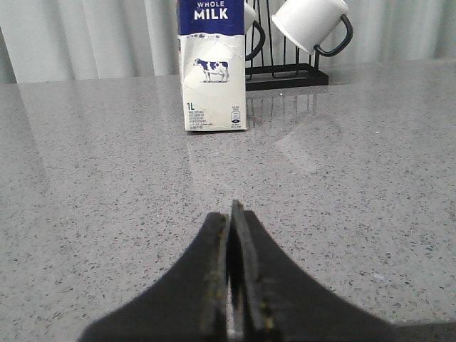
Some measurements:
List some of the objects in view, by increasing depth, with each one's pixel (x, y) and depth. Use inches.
- milk carton: [211, 39]; 14.9 in
- white mug: [249, 13]; 20.5 in
- white mug: [306, 23]; 20.9 in
- black metal mug rack: [263, 72]; 27.9 in

